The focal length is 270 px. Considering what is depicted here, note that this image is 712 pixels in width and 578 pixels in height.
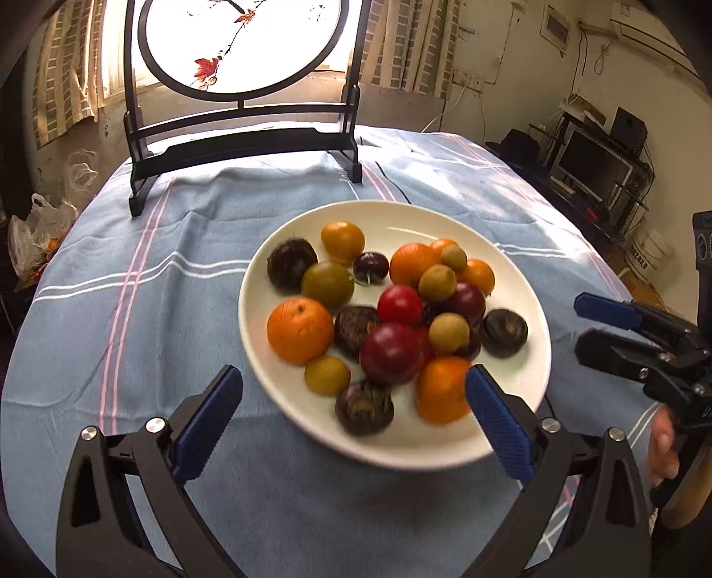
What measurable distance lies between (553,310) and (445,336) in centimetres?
20.2

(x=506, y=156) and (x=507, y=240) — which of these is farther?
(x=506, y=156)

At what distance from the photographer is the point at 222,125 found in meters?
0.786

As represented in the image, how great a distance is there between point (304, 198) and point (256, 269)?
176 mm

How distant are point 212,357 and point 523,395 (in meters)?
0.231

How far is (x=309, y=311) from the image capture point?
16.9 centimetres

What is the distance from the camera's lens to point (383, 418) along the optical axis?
145 millimetres

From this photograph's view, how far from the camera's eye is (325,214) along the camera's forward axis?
26.1cm

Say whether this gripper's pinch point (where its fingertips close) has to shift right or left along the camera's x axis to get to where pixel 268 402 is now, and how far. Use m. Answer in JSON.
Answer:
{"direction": "left", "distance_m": 0.056}

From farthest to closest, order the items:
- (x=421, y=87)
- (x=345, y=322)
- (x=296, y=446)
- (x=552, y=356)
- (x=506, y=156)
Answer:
1. (x=506, y=156)
2. (x=421, y=87)
3. (x=552, y=356)
4. (x=345, y=322)
5. (x=296, y=446)

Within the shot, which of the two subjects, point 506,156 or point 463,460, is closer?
point 463,460

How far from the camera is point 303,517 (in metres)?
0.117

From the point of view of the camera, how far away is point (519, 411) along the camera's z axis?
7.2cm

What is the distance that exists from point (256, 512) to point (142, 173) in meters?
0.439

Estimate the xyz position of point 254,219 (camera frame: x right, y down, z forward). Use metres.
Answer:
(-0.116, -0.085, 0.301)

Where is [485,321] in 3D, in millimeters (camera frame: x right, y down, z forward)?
(108, 24, 204)

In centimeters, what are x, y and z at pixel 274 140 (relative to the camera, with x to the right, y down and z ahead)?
(-12.1, -23.5, 36.6)

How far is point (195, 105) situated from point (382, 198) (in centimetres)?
94.0

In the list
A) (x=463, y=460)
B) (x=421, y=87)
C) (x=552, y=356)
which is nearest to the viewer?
(x=463, y=460)

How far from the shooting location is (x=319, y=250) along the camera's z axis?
0.815ft

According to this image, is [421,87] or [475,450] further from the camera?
[421,87]

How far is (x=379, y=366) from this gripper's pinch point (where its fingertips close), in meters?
0.021

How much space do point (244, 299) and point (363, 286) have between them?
0.103 metres

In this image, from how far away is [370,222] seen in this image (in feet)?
0.914

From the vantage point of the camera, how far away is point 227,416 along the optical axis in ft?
0.302

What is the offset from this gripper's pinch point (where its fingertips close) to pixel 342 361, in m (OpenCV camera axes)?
(-0.006, 0.008, 0.035)

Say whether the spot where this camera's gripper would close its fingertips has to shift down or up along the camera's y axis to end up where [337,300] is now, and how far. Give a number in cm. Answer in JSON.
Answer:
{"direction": "up", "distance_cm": 2.8}
